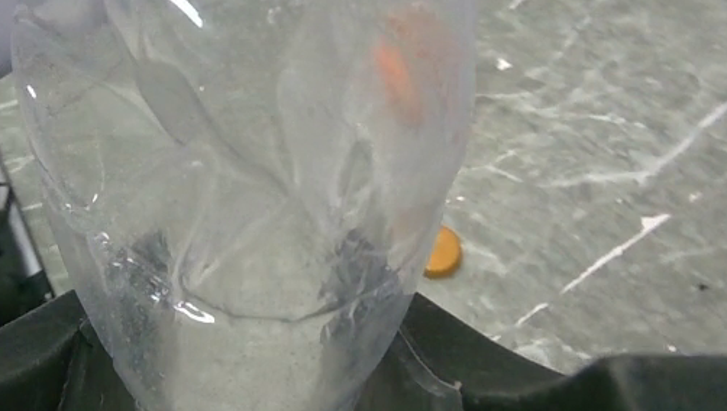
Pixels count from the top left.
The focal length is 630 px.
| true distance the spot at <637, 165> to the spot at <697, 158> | 0.042 metres |
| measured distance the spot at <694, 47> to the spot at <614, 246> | 0.198 metres |
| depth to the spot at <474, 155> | 0.531 metres |
